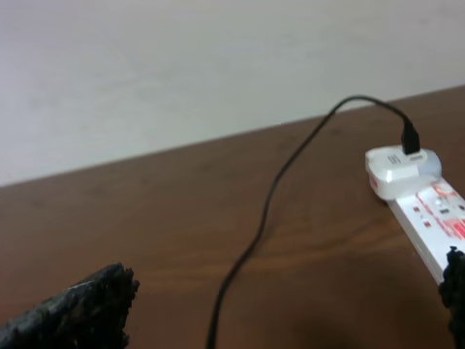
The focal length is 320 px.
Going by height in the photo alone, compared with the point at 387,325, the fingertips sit higher.
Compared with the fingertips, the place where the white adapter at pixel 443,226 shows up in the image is higher.
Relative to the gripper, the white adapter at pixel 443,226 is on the right.
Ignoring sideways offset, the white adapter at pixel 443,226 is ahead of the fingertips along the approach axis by 17 centimetres.
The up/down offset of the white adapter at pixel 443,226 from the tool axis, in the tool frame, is 9 centimetres down.
